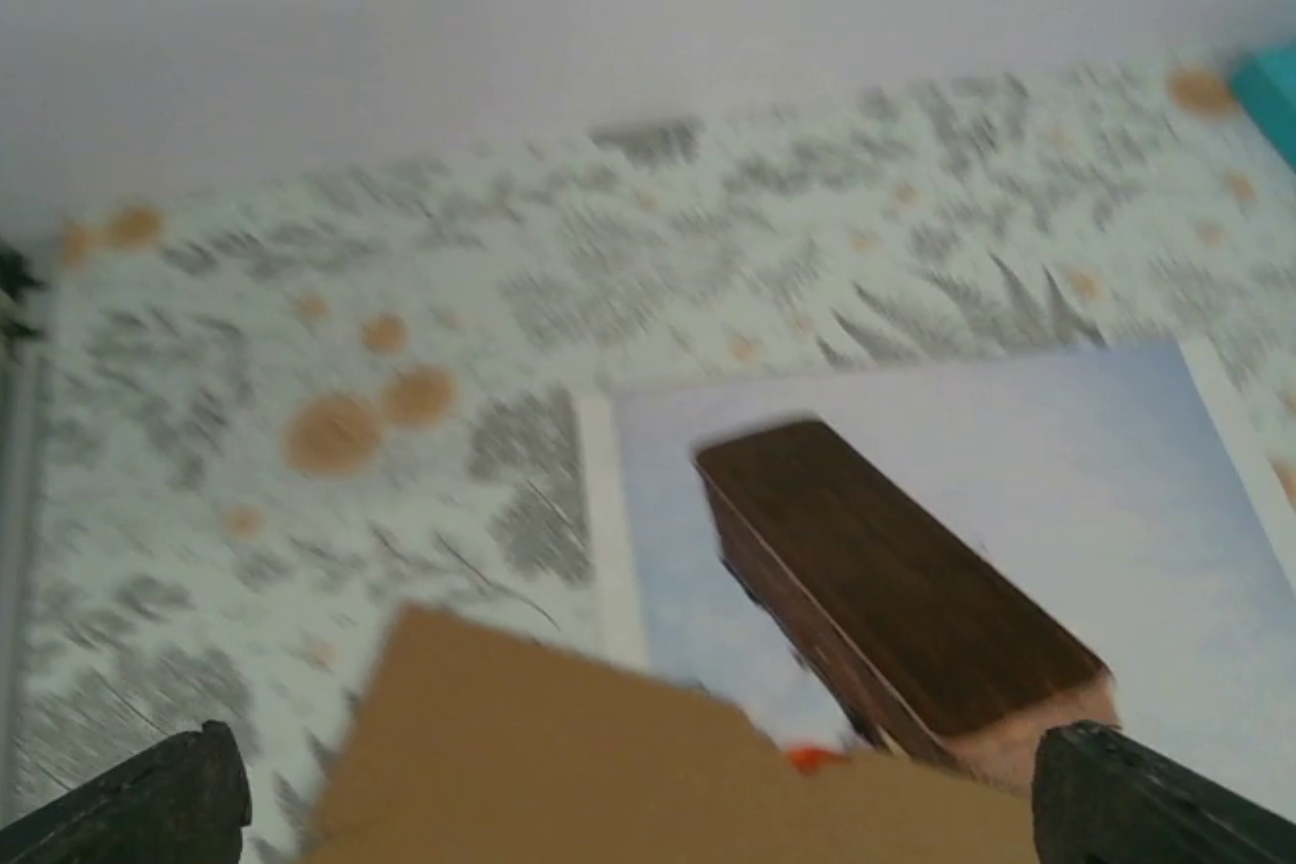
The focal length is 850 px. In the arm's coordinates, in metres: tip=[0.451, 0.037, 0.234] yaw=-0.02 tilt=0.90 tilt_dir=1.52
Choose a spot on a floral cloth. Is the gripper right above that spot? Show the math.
Floral cloth: at (335, 333)
Going straight down, the gripper lands at: (611, 849)
Offset right in the image ≈ -0.126 m
Offset up in the image ≈ 0.216 m
Image right, in the arm's axes = (cos(yaw), sin(yaw)) = (cos(-0.02), sin(-0.02)) = (1.000, -0.020)
Image up, in the arm's axes = (-sin(yaw), cos(yaw)) = (0.020, 1.000)
Move = offset right * image right + offset up * image up = -0.126 * (1.000, -0.020) + 0.216 * (0.020, 1.000) = (-0.122, 0.219) m
Goal = tip + move = (0.451, 0.037) + (-0.122, 0.219) = (0.329, 0.256) m
Length of the move = sqrt((-0.122)^2 + 0.219^2) = 0.251 m
Lined up (within 0.02 m)? 0.251 >= 0.02, so no
